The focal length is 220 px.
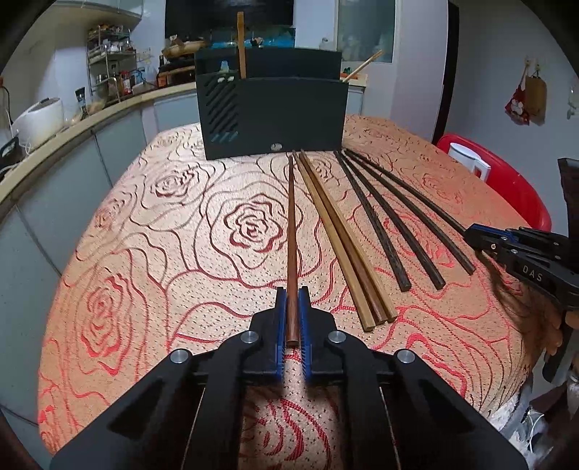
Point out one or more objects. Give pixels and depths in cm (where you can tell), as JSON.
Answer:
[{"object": "black utensil holder", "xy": [271, 116], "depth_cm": 27.0}, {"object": "reddish-brown chopstick", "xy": [292, 235], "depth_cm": 17.7}, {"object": "rose-patterned tablecloth", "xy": [144, 253], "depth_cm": 16.1}, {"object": "red stool", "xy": [506, 184]}, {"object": "kitchen counter", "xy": [74, 129]}]

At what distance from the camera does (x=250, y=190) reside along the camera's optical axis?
0.760 feet

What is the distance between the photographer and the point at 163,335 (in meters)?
0.113

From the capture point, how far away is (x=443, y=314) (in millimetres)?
124

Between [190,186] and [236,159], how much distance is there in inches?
3.39

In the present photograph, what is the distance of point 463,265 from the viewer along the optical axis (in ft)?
0.511

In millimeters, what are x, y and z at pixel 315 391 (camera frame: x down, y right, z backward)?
(78, 14, -95)

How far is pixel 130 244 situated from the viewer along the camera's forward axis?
16.8 centimetres

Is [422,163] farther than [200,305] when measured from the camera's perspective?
Yes

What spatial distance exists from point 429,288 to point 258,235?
5.58 inches

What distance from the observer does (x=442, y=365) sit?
0.318 ft

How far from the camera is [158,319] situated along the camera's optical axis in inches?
4.71

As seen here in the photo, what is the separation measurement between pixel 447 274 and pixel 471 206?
16.7cm

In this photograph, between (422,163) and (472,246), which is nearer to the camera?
(472,246)

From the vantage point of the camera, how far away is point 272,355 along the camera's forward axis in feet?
0.221

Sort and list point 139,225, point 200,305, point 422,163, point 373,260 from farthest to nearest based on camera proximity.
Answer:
point 422,163 → point 139,225 → point 373,260 → point 200,305

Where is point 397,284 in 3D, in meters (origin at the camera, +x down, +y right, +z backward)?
(0.032, 0.079, -0.146)

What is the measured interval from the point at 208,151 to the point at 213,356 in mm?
292
